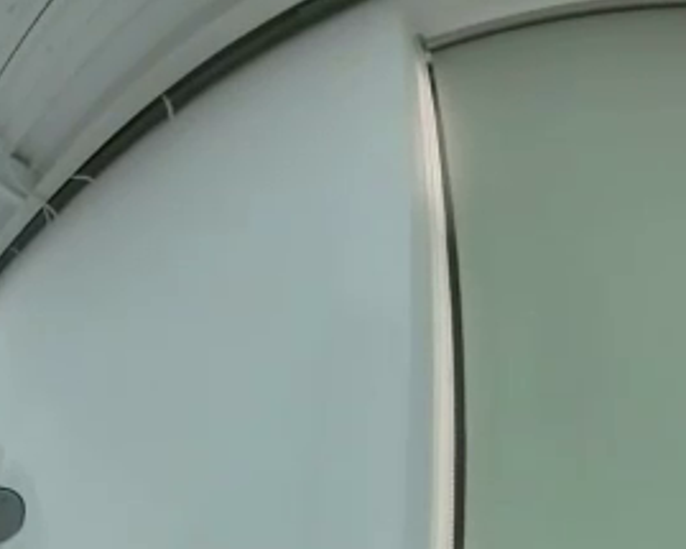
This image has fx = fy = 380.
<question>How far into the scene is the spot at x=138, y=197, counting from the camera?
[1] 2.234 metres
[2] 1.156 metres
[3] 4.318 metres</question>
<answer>[2] 1.156 metres</answer>
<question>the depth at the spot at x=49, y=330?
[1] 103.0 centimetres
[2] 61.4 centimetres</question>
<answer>[1] 103.0 centimetres</answer>
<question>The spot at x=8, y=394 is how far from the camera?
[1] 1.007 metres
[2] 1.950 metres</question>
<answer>[1] 1.007 metres</answer>
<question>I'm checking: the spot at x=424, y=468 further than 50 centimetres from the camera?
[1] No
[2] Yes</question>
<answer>[1] No</answer>
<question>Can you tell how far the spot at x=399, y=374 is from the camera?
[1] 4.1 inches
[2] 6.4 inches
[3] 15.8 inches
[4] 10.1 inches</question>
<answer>[3] 15.8 inches</answer>
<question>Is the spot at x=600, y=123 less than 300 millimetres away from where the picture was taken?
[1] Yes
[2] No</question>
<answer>[2] No</answer>
